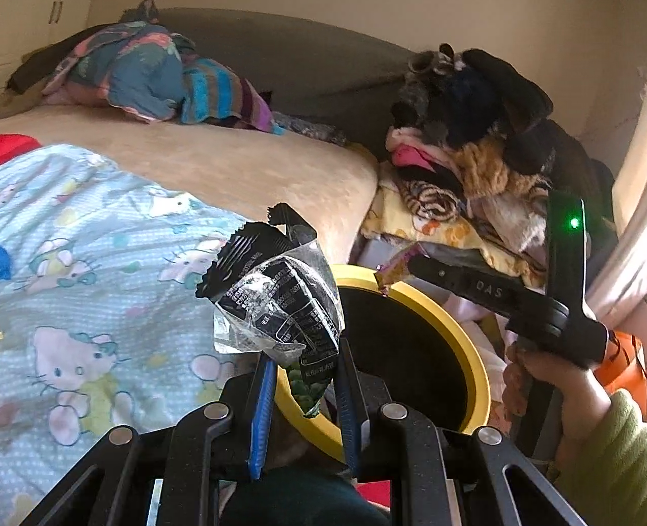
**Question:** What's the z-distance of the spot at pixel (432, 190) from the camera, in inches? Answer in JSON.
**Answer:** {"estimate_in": 39.0}

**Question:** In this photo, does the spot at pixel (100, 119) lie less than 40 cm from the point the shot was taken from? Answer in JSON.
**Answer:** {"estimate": false}

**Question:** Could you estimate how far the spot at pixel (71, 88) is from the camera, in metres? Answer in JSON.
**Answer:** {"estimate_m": 0.942}

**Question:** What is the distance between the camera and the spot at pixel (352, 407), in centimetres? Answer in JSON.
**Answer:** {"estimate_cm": 8.1}

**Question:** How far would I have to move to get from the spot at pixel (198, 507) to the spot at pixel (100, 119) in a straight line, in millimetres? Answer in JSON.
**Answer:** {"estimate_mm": 1266}

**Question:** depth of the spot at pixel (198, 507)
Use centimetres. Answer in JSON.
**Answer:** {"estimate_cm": 4.1}

